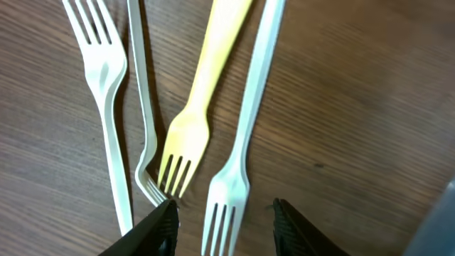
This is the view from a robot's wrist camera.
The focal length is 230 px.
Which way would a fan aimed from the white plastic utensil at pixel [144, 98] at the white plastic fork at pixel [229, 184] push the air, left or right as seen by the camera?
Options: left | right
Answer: right
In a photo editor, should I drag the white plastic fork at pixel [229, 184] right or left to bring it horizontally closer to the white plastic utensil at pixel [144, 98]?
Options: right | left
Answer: left
